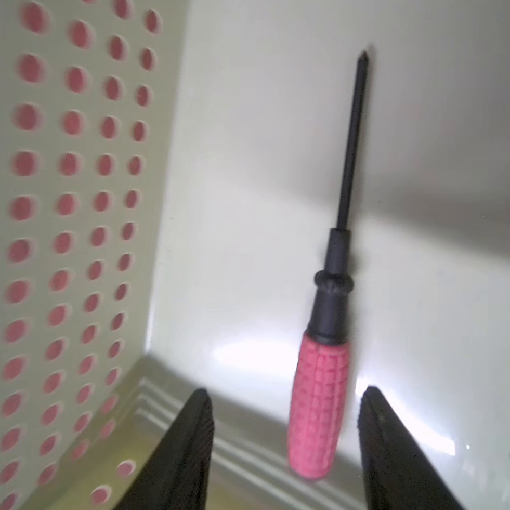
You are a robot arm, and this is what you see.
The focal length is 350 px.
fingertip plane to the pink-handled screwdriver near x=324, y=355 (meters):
0.038
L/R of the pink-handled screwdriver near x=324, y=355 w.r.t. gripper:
right
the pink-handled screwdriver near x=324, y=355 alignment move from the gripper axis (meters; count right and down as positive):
[0.015, 0.023]
